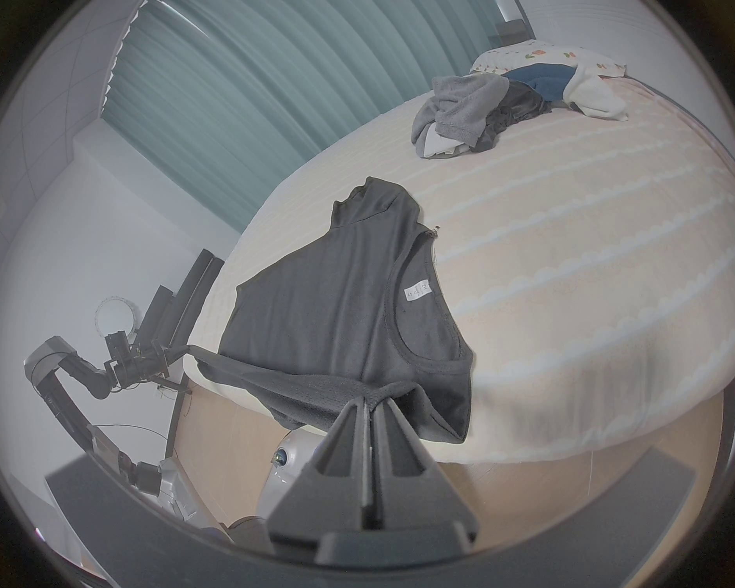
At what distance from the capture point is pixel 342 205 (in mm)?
458

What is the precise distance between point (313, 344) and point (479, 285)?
233 mm

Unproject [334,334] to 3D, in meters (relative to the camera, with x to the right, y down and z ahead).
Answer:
(-0.044, 0.056, 0.272)

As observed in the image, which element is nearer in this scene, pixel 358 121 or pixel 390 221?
pixel 390 221

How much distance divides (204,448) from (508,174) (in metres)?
2.20

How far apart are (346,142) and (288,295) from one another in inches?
39.50

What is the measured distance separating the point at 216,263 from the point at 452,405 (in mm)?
2702

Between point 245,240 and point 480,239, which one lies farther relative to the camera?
point 245,240

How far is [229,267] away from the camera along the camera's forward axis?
0.90 m

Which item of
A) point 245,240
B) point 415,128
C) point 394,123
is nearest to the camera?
point 415,128

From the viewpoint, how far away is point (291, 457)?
0.38 metres

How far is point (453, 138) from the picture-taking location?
30.1cm

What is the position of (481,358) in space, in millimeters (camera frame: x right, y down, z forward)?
(104, 58, 165)

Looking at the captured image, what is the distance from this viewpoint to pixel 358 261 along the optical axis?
322 mm

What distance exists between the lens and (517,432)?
0.12 metres

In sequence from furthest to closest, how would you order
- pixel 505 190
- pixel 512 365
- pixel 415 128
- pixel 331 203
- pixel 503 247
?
1. pixel 331 203
2. pixel 415 128
3. pixel 505 190
4. pixel 503 247
5. pixel 512 365

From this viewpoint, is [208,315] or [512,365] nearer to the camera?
[512,365]

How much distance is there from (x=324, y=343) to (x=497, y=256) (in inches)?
9.75

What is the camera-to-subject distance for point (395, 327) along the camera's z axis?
228 millimetres

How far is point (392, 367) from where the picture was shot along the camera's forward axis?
0.680ft

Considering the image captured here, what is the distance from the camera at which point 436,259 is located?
0.820ft

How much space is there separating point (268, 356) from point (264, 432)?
86.3cm

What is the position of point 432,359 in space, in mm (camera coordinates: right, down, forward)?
(64, 63, 187)
